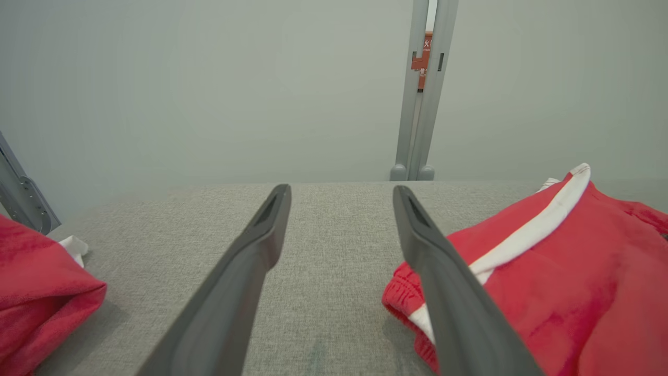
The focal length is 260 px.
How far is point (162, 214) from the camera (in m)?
0.284
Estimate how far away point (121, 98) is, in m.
0.561
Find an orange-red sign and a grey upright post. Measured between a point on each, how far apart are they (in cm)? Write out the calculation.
Orange-red sign: pixel (421, 60), depth ≈ 53.2 cm
Grey upright post: pixel (424, 115), depth ≈ 58.6 cm
Difference across the image ≈ 10.5 cm
Depth difference = 58.6 - 53.2 = 5.4 cm
Straight-line distance = √(difference across the image² + depth difference²) = √(10.5² + 5.4²) = 11.8 cm
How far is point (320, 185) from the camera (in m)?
0.337
